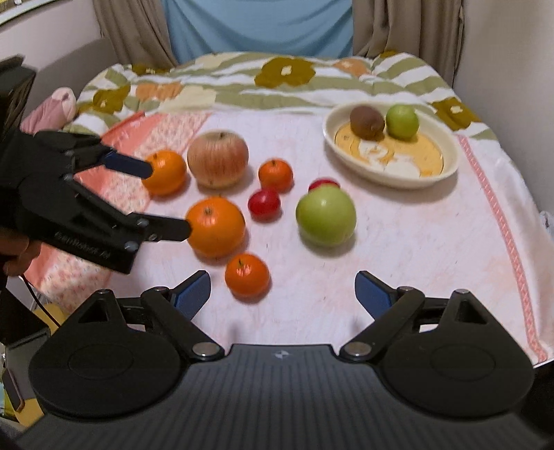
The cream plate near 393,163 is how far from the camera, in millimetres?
Maybe 310 mm.

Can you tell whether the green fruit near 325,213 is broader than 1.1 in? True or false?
true

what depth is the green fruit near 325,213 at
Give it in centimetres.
22 cm from the camera.

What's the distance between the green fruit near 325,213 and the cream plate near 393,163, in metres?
They're about 0.16 m apart.

